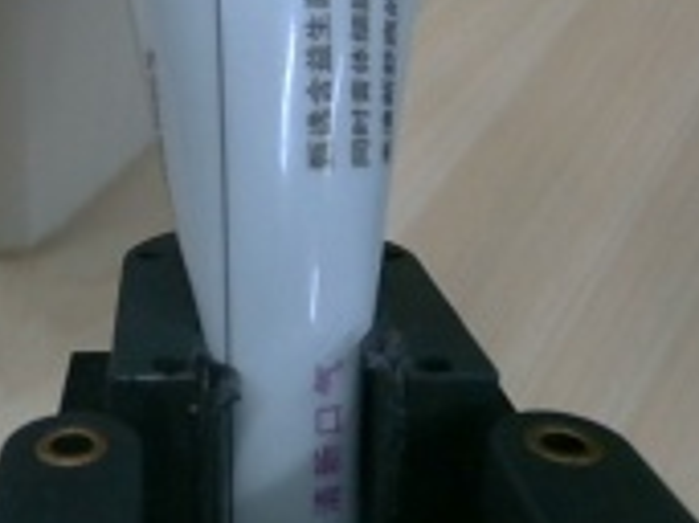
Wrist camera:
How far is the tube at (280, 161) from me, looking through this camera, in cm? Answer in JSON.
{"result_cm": 7.6}
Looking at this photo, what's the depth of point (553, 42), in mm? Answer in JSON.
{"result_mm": 326}
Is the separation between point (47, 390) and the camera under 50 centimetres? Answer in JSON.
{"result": true}
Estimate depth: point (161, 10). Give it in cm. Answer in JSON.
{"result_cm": 7.4}
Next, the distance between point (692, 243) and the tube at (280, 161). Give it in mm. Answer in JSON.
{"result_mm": 247}
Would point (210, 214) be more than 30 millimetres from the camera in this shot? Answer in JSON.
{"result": true}
